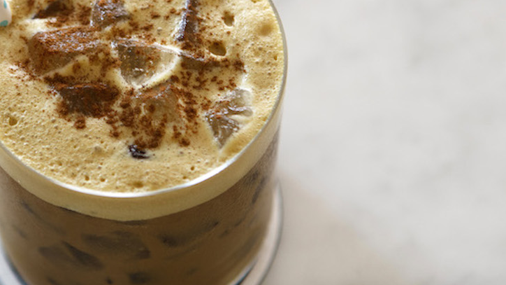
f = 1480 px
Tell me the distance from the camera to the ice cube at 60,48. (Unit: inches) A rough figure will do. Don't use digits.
Sixteen inches
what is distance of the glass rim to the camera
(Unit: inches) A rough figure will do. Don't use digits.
Fifteen inches
